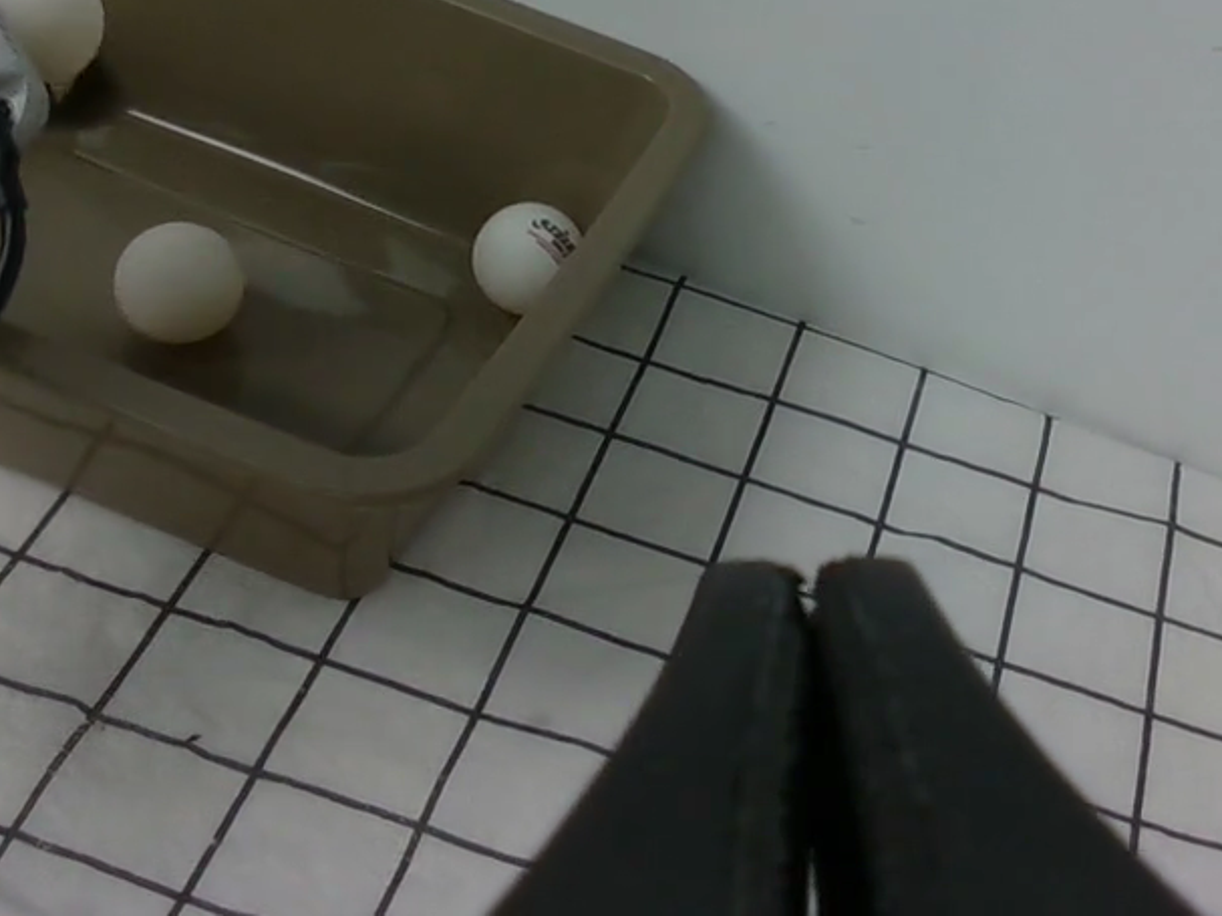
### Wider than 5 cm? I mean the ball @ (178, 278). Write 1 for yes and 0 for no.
0

